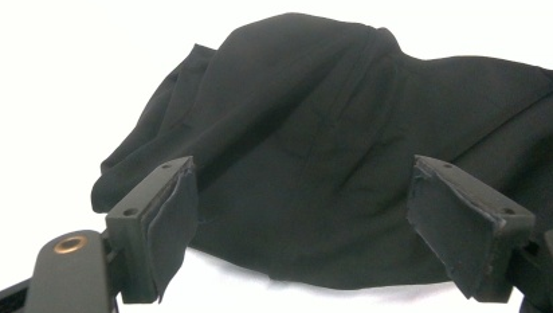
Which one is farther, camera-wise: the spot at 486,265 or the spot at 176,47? the spot at 176,47
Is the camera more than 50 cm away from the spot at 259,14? no
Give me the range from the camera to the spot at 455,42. 26.5 cm
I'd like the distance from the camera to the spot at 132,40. 22.7 cm
